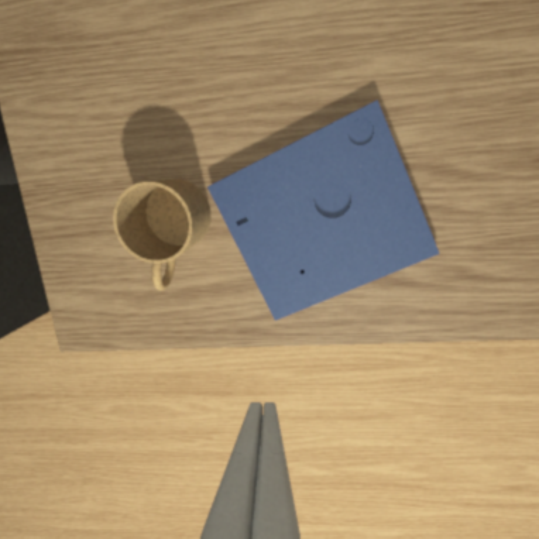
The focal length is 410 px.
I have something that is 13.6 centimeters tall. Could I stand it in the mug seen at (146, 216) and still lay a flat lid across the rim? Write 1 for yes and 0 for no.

0

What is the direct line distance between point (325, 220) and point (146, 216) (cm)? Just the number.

20.5

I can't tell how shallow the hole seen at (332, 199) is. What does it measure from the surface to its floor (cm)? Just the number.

0.6

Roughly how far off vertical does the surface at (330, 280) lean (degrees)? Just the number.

90

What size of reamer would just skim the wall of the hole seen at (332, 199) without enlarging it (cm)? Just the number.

3.8

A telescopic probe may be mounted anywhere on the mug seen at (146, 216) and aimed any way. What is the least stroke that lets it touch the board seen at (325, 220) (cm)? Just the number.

1.2

